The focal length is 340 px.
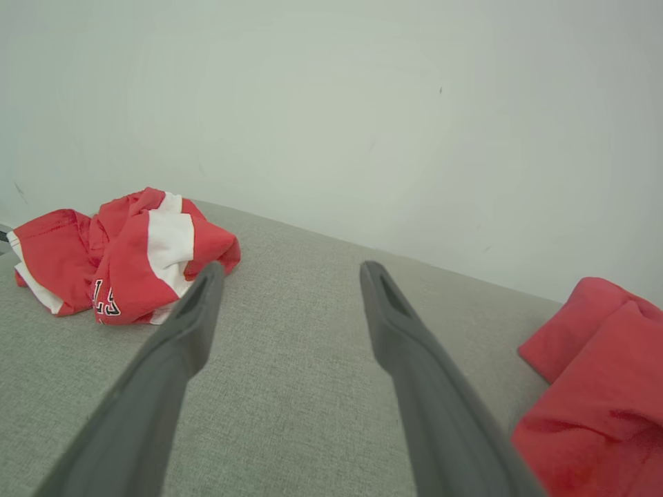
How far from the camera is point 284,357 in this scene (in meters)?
0.261

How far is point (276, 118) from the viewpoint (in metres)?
0.616

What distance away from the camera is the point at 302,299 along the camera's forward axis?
332 millimetres

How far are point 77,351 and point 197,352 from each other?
209 mm

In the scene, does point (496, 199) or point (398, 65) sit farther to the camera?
point (496, 199)

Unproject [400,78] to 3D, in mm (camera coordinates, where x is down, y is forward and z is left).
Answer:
(-287, 585, -115)

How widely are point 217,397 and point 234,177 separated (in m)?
0.521

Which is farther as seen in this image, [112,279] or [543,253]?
[543,253]

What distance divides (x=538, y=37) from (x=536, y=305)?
41.7 centimetres

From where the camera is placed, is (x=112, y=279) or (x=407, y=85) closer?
(x=112, y=279)

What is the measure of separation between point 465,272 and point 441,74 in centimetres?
36.7

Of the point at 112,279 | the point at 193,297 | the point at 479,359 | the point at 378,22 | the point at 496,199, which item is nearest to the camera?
the point at 193,297

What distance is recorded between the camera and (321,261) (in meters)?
0.418

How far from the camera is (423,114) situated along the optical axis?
1.976 ft

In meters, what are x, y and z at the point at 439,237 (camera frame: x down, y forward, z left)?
(-0.020, 0.678, -0.209)

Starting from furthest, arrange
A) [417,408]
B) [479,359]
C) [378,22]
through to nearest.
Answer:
[378,22] → [479,359] → [417,408]

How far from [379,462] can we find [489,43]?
0.622m

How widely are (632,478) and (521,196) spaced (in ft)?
1.686

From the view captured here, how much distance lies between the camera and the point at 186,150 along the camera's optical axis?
0.645 metres

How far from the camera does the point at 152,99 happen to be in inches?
24.15

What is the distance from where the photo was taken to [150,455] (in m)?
0.055

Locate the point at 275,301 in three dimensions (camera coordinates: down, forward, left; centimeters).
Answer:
(5.2, 31.7, 5.4)

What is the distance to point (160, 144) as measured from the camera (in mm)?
643
